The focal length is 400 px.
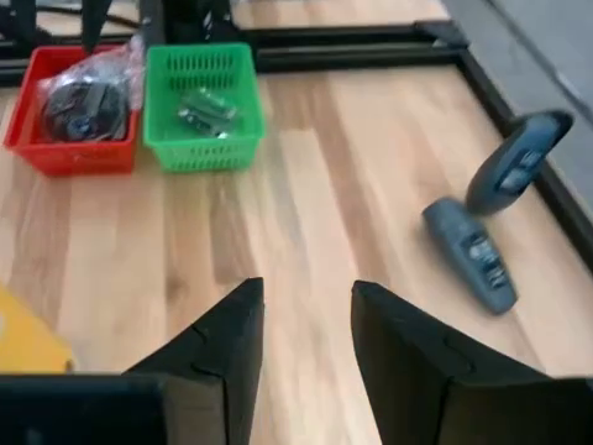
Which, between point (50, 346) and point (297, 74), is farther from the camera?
point (297, 74)

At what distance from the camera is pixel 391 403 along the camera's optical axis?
0.08 m

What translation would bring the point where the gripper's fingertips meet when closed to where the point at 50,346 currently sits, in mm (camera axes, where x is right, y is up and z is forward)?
(-160, -60, 134)

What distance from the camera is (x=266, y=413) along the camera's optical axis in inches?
11.86

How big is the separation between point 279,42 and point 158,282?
14.65 inches

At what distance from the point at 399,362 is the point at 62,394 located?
2.32 inches

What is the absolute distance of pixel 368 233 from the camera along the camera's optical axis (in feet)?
1.32

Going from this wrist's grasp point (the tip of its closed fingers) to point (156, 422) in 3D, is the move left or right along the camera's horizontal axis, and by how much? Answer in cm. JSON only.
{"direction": "left", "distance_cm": 1.6}

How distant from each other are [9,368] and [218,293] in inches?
6.90

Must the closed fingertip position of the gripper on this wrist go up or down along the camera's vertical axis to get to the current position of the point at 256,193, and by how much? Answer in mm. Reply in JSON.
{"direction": "up", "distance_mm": 49}

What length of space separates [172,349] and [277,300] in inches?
11.46

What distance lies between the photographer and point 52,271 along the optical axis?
0.34 metres

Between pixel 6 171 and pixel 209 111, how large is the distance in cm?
22.1

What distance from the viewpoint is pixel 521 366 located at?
63mm

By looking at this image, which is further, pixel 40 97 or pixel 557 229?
pixel 557 229

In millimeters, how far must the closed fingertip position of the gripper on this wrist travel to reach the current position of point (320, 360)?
238

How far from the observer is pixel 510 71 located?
82.30 inches

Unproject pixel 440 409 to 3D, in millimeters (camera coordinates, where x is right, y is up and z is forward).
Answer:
(22, -29, 63)

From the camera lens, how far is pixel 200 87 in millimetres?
481

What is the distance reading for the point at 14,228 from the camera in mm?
358

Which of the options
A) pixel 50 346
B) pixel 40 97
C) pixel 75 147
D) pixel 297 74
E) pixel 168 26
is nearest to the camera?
pixel 50 346

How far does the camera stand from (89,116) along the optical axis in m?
0.37

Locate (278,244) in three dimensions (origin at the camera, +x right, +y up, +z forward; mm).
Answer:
(-18, -21, 385)

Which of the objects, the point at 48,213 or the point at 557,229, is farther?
the point at 557,229

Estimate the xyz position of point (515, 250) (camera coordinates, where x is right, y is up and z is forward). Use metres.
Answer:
(0.217, -0.028, 0.413)

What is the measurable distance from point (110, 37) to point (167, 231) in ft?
0.99

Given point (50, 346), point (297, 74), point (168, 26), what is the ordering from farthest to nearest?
point (297, 74), point (168, 26), point (50, 346)
